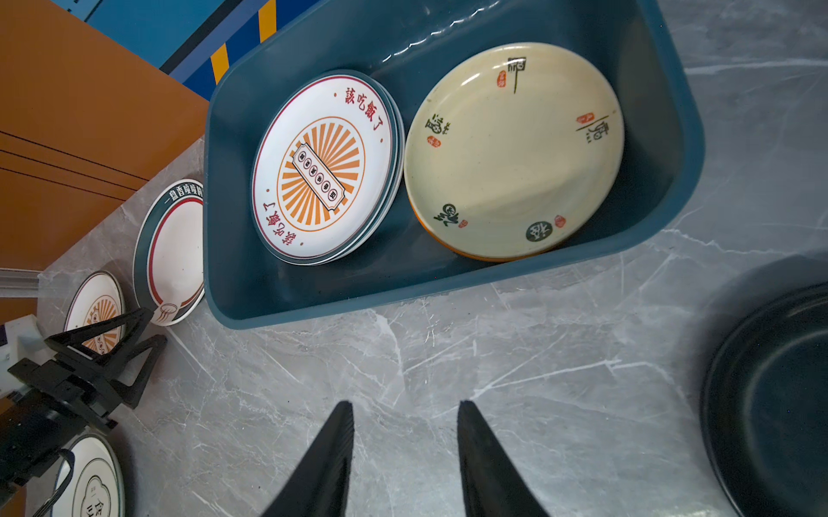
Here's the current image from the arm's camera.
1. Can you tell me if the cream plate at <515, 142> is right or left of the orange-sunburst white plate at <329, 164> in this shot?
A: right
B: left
A
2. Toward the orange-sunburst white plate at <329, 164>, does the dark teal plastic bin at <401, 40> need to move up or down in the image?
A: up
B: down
B
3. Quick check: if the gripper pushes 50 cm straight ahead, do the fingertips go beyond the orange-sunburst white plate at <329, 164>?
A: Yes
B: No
A
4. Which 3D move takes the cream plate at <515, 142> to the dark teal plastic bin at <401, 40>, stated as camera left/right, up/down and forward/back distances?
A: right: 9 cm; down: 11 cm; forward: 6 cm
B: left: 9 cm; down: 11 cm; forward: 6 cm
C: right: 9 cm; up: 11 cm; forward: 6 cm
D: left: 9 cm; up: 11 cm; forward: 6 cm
D
